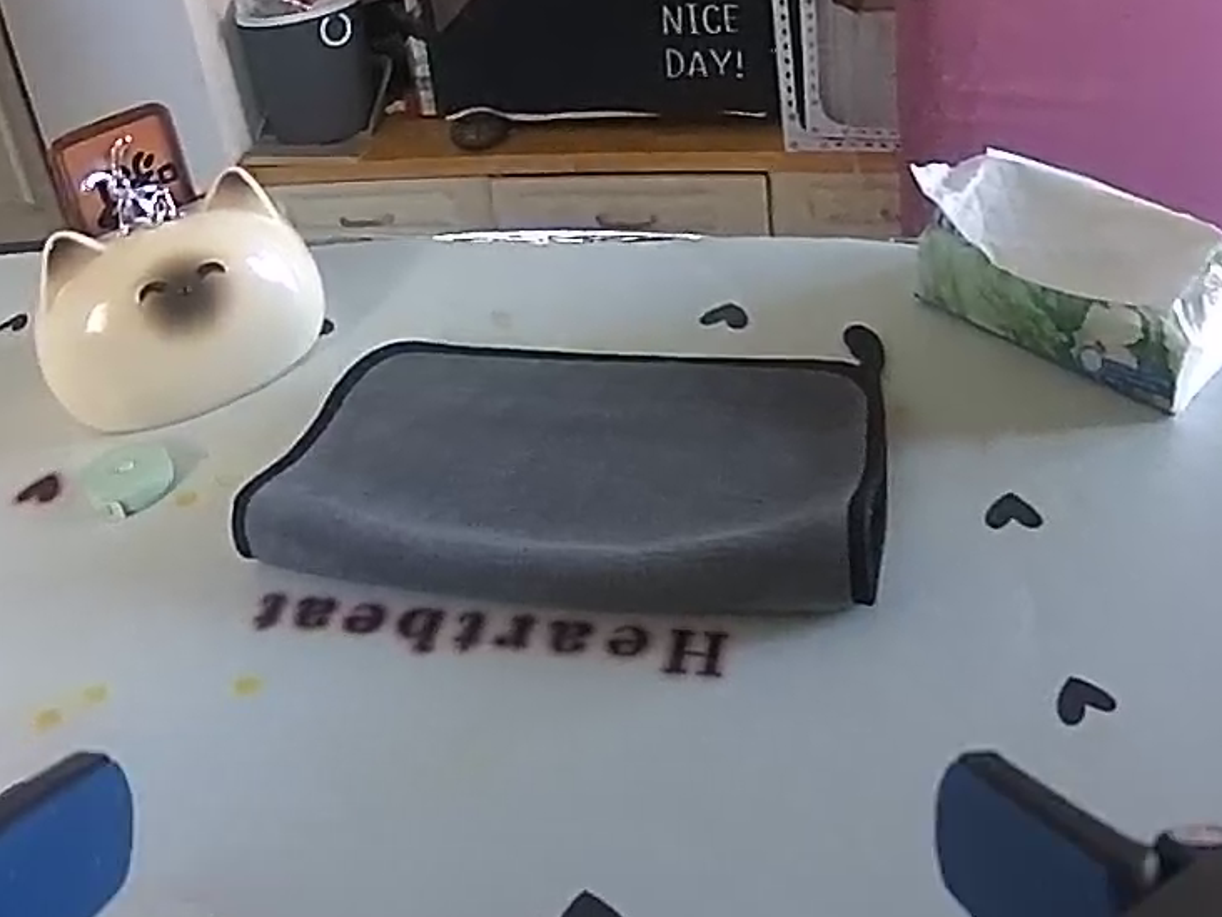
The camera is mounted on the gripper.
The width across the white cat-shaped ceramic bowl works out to 0.11 m.
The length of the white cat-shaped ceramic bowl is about 0.17 m.
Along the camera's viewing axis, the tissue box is 0.58 m out.
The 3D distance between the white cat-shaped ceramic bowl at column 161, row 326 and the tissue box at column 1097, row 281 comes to 0.50 m.
